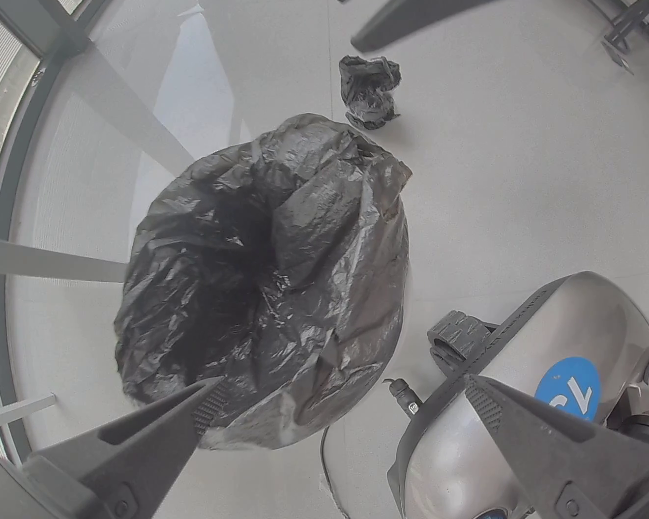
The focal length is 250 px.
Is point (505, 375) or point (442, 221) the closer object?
point (505, 375)

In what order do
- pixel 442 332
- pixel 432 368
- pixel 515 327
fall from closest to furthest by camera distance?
pixel 515 327 → pixel 442 332 → pixel 432 368

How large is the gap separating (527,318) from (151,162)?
66.0 centimetres

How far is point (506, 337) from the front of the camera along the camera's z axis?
21.6 centimetres

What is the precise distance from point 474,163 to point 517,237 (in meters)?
0.175

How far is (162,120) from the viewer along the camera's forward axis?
455 millimetres

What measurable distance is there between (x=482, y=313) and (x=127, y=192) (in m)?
0.735

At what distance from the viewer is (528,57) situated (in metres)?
0.500

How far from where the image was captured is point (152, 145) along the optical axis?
447mm

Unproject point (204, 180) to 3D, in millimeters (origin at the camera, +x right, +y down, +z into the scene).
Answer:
(-99, -65, 194)

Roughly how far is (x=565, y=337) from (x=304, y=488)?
0.492 m

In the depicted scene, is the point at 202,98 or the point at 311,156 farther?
the point at 202,98

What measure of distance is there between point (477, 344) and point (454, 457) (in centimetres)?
15.1

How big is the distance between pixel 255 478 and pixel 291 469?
75 mm

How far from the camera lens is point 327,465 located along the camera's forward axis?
0.385 m

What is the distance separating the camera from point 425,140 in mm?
454

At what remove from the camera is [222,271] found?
0.223 meters

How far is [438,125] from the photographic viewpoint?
459mm

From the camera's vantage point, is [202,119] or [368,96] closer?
[368,96]

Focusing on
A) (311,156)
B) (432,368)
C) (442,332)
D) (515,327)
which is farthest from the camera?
(432,368)

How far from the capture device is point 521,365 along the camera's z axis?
18.4cm

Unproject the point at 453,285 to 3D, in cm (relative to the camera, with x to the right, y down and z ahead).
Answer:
(23.1, 4.7, 42.3)

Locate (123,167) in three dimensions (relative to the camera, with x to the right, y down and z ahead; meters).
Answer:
(-0.429, -0.192, 0.441)
